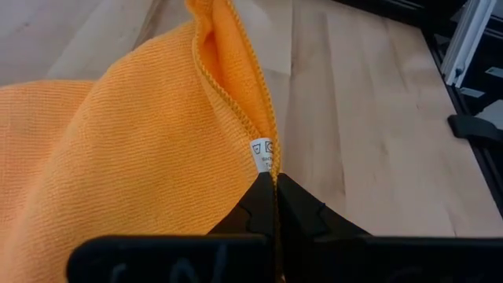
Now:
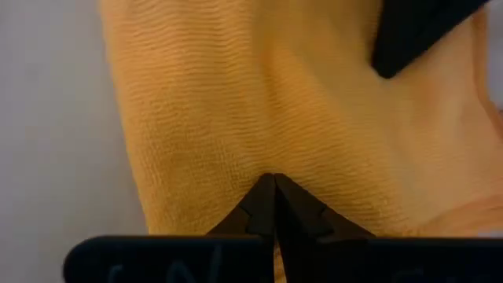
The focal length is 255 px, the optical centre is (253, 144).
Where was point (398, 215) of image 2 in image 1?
out of view
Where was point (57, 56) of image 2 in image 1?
out of view
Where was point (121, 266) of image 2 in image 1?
on the gripper
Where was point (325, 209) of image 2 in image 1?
on the gripper
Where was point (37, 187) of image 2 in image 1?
out of view
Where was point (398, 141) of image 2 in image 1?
hidden
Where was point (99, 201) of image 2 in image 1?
out of view
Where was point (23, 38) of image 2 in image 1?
out of view
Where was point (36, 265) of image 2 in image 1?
out of view
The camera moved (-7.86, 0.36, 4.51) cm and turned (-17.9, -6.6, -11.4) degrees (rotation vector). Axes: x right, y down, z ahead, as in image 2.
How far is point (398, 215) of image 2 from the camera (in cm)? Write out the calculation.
Same point in image 1: out of view, so can't triangulate
Depth ≈ 10.8 cm
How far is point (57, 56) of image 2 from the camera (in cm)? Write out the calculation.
Same point in image 1: out of view, so can't triangulate
Depth ≈ 9.7 cm
